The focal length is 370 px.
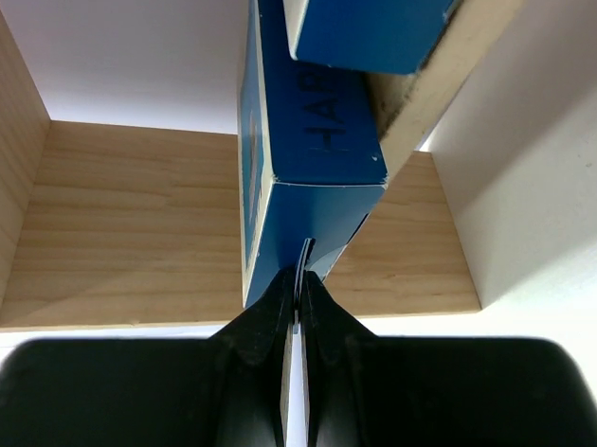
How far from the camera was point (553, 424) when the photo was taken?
0.029m

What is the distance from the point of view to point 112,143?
356 millimetres

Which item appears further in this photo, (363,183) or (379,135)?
(379,135)

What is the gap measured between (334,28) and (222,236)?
0.884ft

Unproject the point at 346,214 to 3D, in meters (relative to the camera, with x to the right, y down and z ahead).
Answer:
(0.014, -0.003, 0.112)

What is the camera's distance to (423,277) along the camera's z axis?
0.367 meters

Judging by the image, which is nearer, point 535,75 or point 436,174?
point 535,75

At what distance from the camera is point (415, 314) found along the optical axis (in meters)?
0.352

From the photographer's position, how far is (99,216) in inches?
12.56

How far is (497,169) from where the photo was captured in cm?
35.0

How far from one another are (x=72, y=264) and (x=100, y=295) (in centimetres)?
3.5

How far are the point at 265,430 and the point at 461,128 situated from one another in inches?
16.04

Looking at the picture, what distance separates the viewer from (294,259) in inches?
5.30

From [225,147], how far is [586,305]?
338 mm

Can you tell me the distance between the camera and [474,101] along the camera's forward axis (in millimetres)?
384

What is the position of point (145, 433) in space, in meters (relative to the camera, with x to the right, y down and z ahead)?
(-0.012, 0.016, 0.029)

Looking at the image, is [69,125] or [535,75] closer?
[535,75]

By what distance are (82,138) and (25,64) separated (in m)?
0.073

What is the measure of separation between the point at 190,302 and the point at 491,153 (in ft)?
1.015

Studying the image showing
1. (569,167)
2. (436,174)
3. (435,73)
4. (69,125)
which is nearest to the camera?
(435,73)

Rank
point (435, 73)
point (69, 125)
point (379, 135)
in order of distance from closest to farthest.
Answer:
1. point (435, 73)
2. point (379, 135)
3. point (69, 125)

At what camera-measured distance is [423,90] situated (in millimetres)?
104

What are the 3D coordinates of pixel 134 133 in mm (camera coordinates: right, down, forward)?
(-163, -90, 368)
